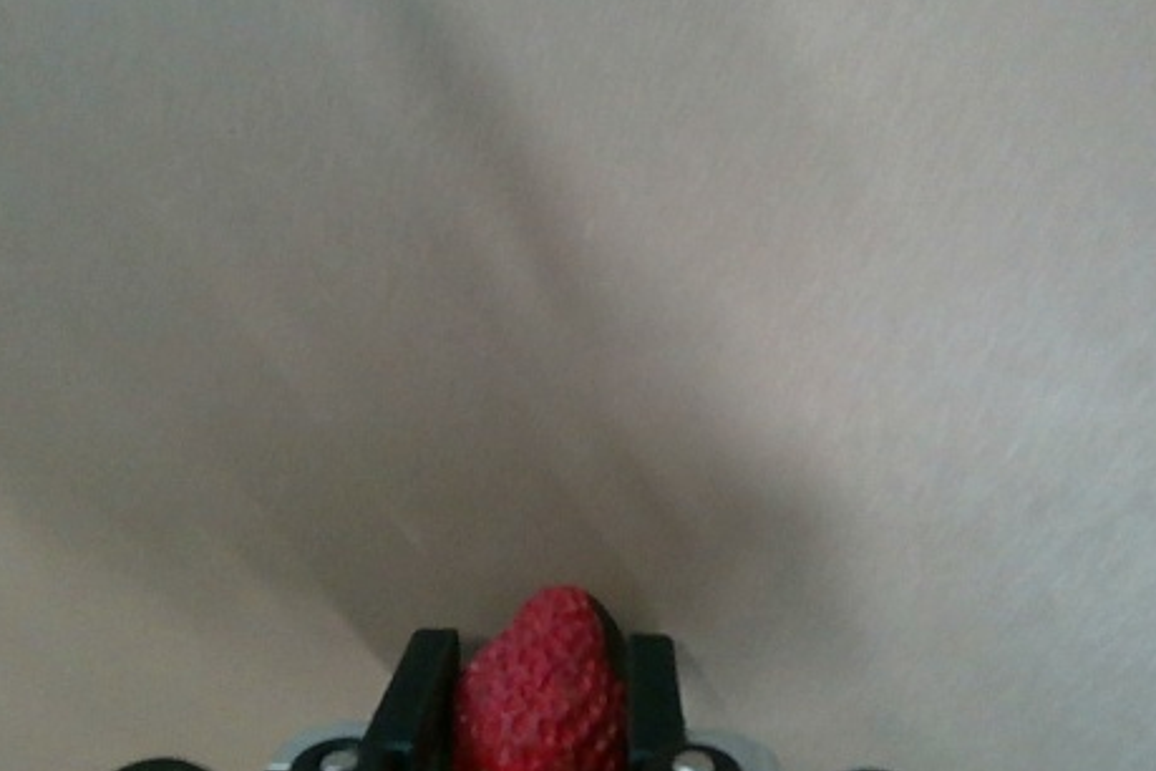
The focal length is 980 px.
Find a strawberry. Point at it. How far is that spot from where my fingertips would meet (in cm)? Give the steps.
Where the fingertips would meet: pixel (541, 727), depth ~ 16.4 cm
Strawberry: pixel (540, 714), depth ~ 13.2 cm
Forward = object depth - fingertip depth = 13.2 - 16.4 = -3.2 cm
Right of the fingertips ~ 0.2 cm
Down from the fingertips ~ -1.4 cm
Total distance = sqrt(forward**2 + right**2 + down**2) = sqrt((-3.2)**2 + 0.2**2 + (-1.4)**2) = 3.5 cm
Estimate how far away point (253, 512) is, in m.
0.161
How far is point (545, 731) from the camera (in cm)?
13.0
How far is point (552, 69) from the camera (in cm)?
14.3
